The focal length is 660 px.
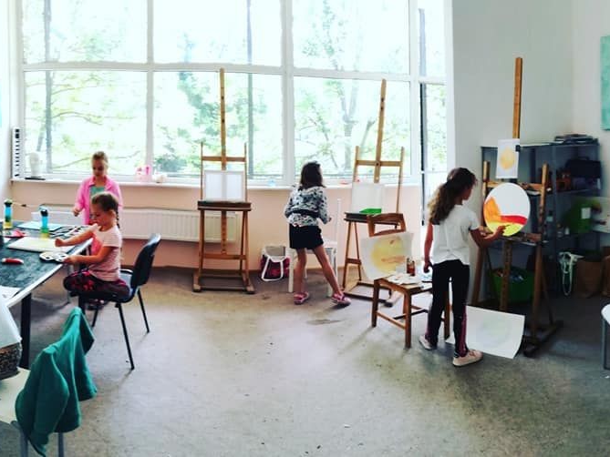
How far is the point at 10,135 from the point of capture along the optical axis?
640 cm

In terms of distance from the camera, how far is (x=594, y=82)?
19.5 feet

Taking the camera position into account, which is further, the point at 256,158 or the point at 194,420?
the point at 256,158

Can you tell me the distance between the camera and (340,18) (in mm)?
6664

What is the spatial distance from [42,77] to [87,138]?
0.76m

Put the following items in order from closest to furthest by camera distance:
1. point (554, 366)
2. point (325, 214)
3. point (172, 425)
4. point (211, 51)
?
1. point (172, 425)
2. point (554, 366)
3. point (325, 214)
4. point (211, 51)

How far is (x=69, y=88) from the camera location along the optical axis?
21.6 feet

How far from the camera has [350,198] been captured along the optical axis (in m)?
6.36

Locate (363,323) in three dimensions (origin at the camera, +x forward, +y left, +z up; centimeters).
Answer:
(493, -43, -71)

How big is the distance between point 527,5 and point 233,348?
3.77 m

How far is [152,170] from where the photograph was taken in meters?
6.58

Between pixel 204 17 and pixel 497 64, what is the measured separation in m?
2.87

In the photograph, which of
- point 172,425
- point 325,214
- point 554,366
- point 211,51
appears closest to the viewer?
point 172,425

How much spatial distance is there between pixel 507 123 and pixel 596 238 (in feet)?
4.81

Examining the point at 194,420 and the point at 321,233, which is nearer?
the point at 194,420

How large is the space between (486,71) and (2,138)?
14.7 ft

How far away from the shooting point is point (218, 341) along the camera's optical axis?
14.6ft

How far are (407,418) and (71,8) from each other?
5271 mm

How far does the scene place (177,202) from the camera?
642 centimetres

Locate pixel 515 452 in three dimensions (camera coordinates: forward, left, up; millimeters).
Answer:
(3011, -947, -1012)

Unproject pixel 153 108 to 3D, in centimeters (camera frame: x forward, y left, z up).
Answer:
(654, 151, 120)

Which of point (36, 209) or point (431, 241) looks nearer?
point (431, 241)

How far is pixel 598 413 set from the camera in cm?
344
